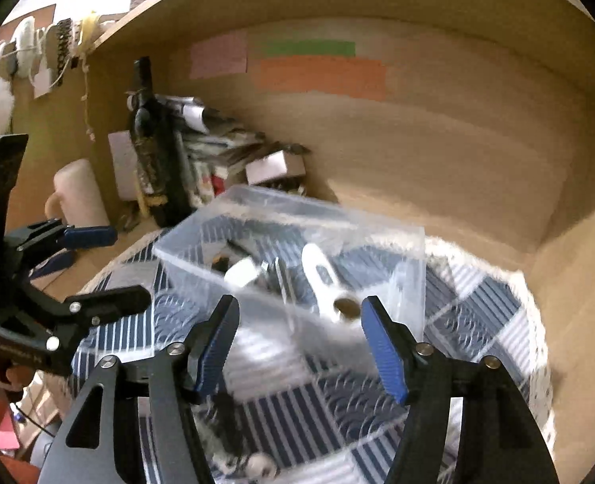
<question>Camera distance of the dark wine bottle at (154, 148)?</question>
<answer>29.6 centimetres from the camera.</answer>
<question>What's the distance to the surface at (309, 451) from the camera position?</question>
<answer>Estimated at 14.0 centimetres.</answer>
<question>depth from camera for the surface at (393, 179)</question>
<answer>Estimated at 34.6 centimetres.</answer>
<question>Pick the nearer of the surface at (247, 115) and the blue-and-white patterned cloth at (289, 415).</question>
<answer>I'd say the blue-and-white patterned cloth at (289, 415).</answer>
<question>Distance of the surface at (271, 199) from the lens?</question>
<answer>The depth is 32.3 centimetres.</answer>
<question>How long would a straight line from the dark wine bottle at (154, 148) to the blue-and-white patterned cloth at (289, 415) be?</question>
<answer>It's about 36.7 centimetres.</answer>
